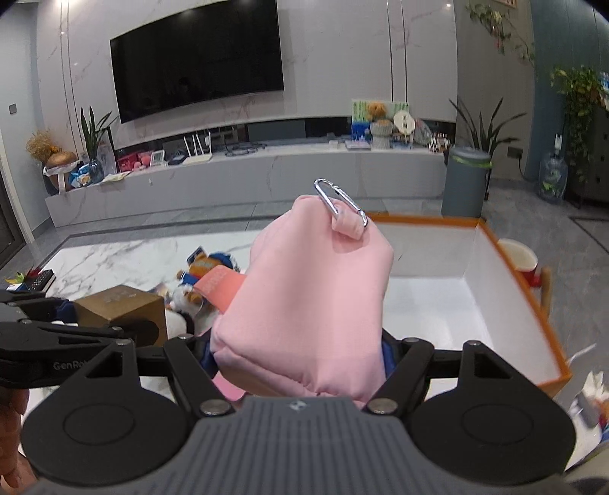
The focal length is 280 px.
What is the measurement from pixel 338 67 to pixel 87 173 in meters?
2.189

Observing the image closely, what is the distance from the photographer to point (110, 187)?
1.904 m

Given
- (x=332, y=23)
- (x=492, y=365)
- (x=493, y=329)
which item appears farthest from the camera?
(x=332, y=23)

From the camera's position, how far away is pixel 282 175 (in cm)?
176.1

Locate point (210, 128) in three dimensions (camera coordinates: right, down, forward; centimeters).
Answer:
(-62.6, -93.2, 184.1)

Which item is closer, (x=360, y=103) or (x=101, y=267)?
(x=101, y=267)

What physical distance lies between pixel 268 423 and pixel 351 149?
177.5 centimetres

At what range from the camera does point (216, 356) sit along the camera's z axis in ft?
0.320

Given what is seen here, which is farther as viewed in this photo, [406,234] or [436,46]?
[436,46]

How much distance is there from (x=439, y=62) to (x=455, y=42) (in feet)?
0.804

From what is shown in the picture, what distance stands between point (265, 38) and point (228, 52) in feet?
0.798

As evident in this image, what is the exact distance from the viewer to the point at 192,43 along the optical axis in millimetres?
1342

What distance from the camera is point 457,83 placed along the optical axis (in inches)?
62.16

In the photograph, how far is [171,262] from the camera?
0.585 m

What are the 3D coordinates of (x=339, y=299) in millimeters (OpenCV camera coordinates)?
(18, 18, 119)

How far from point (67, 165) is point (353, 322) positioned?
2.922 metres

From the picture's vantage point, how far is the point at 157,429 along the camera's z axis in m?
0.045

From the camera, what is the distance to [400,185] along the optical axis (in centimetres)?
173.2

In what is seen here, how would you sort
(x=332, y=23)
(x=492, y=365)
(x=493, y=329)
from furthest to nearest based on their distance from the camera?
(x=332, y=23) → (x=493, y=329) → (x=492, y=365)

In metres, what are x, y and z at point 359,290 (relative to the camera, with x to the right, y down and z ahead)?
(0.027, 0.015, 0.121)

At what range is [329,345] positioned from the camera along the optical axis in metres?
0.106

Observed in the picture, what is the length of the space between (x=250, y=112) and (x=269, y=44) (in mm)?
507

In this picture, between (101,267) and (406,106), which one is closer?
(101,267)
